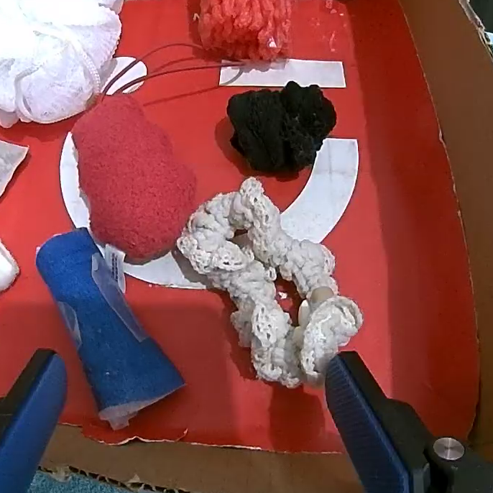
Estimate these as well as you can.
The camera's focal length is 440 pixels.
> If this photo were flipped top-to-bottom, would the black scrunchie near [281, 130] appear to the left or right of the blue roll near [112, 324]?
right
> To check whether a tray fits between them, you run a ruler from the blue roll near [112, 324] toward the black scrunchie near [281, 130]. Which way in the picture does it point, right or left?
right
